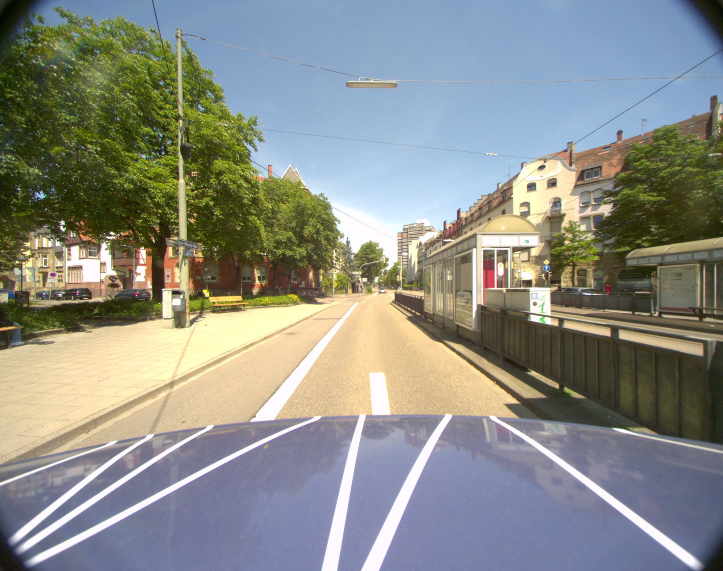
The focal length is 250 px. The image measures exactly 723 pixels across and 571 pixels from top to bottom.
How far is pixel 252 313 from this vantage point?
14439 mm

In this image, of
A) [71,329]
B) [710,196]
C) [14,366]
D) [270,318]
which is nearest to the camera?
[14,366]

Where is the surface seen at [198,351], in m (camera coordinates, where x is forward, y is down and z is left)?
(6.38, 1.57, 4.13)

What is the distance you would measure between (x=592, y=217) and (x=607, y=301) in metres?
29.2

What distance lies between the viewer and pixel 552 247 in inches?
1439

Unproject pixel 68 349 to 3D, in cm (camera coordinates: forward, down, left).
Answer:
(608, 146, 705)

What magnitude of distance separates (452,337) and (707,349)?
20.2 feet

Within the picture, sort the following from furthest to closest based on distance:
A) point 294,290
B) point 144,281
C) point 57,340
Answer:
point 144,281 > point 294,290 > point 57,340

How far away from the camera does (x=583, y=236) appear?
112ft

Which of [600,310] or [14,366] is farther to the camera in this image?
[600,310]

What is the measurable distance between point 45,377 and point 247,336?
168 inches

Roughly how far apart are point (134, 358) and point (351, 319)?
8.78 meters

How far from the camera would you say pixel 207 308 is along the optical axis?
13072mm

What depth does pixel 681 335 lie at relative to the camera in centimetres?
807

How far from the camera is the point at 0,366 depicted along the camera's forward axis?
15.7ft

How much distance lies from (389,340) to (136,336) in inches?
303

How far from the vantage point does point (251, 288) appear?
116 feet

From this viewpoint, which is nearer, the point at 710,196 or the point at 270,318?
the point at 270,318

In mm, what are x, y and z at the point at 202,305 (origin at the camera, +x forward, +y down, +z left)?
(12985, 899, 8178)

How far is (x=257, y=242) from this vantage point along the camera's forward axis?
1596 centimetres

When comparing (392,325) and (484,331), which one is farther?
(392,325)

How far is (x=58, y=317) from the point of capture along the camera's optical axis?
25.1ft

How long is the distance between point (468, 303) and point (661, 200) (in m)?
23.0
